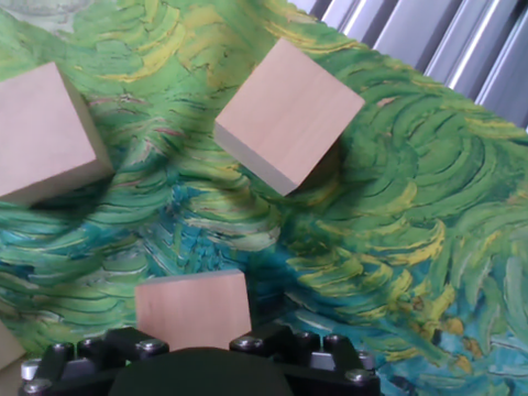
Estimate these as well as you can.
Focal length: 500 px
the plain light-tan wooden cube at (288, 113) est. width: 2.3 inches
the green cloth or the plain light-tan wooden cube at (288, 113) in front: The plain light-tan wooden cube
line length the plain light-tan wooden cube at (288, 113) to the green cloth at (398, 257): 4.9 inches
